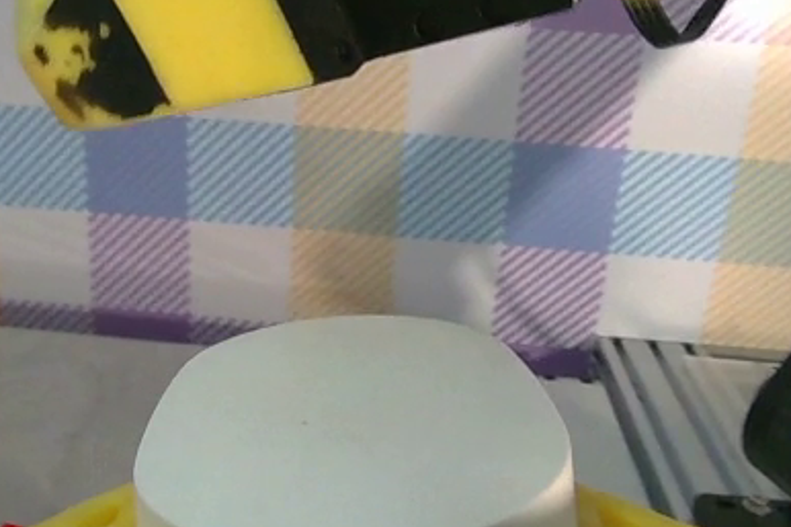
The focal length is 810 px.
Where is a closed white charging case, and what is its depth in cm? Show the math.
Location: (353, 487)
Endpoints: (136, 518), (576, 518)
Apparent size = 576 - 136 = 440 px
True size ≈ 3.5 cm
Distance = focal length × true size / apparent size = 810 × 3.5 / 440 = 6.4 cm
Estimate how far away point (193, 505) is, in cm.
6.2
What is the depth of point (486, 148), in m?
0.641
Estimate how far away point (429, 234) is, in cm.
66.8
